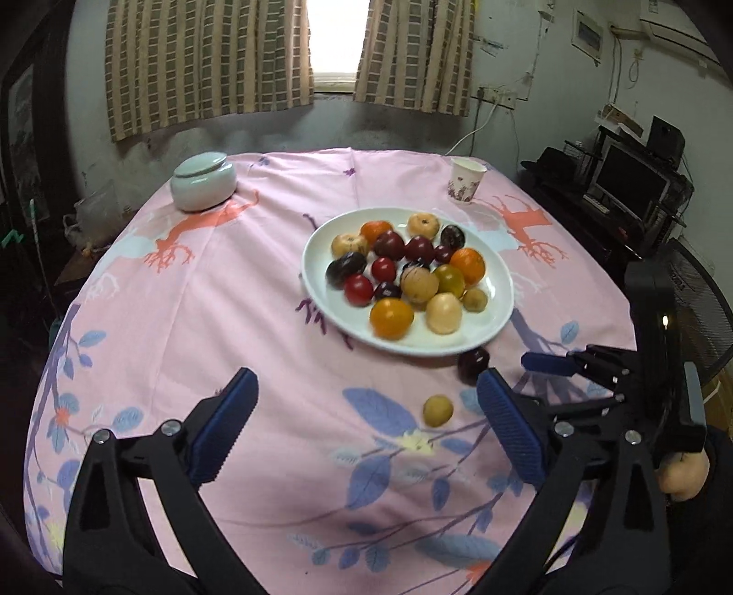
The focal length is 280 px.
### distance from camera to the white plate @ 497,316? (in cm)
roughly 28.6 centimeters

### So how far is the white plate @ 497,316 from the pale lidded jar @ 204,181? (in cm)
roughly 50.4 centimeters

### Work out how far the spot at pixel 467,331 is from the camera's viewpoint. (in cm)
roughly 28.8 centimeters

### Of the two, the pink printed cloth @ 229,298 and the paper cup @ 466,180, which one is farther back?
the paper cup

